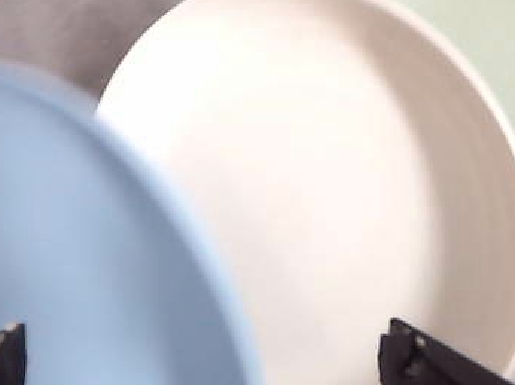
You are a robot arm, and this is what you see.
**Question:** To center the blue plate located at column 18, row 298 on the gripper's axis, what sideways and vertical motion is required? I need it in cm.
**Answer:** 6.5 cm left, then 4.0 cm down

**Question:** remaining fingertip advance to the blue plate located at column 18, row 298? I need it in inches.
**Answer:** 3.7 in

